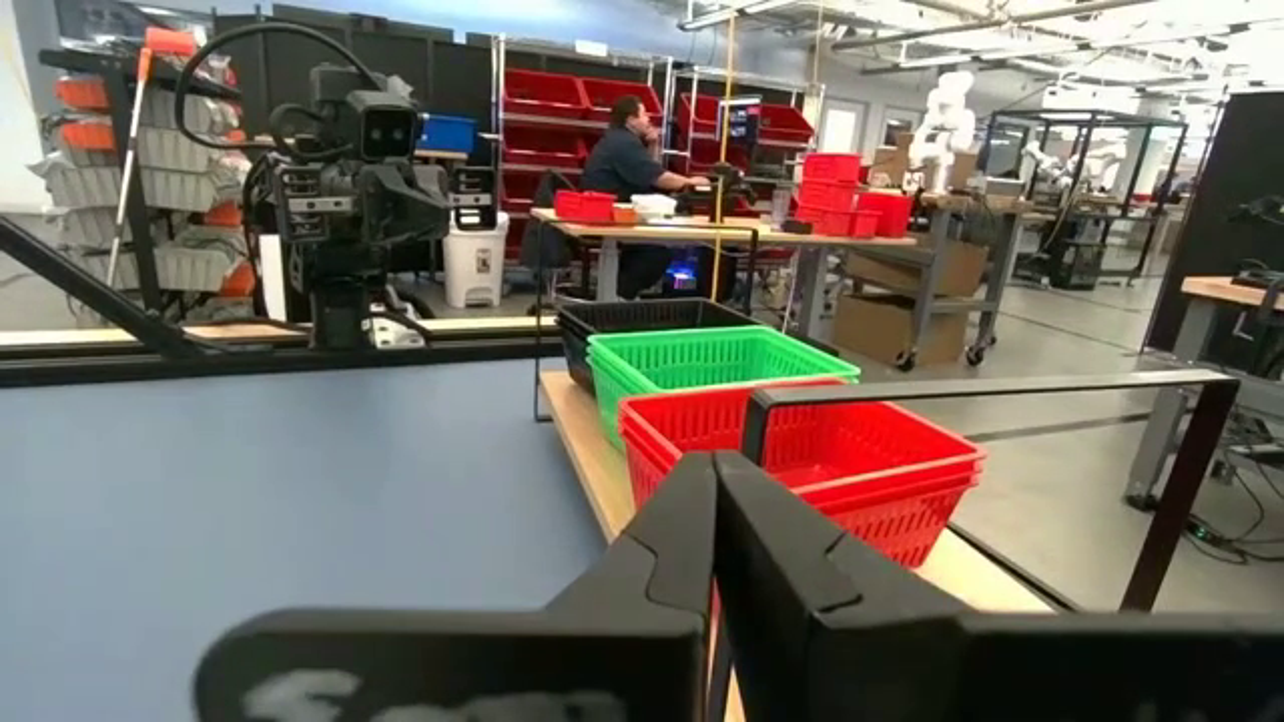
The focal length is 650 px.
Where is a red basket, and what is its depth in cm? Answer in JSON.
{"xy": [542, 93], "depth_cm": 392.7}
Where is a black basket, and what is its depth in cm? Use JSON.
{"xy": [622, 317], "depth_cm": 55.7}
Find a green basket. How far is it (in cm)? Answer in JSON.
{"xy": [725, 347], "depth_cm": 45.4}
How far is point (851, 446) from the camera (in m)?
0.397
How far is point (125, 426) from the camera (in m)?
0.498
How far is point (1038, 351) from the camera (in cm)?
369.7
